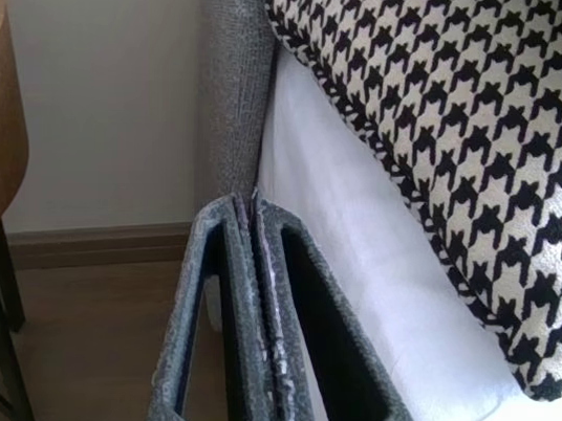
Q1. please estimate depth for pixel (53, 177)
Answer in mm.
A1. 1033 millimeters

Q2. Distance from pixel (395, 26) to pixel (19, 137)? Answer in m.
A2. 0.360 meters

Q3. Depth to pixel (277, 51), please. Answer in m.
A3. 0.625 meters

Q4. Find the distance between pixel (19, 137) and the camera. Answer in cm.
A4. 60.4 centimeters

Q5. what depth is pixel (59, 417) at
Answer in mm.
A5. 938 millimeters

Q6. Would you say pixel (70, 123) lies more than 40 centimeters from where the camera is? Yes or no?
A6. yes

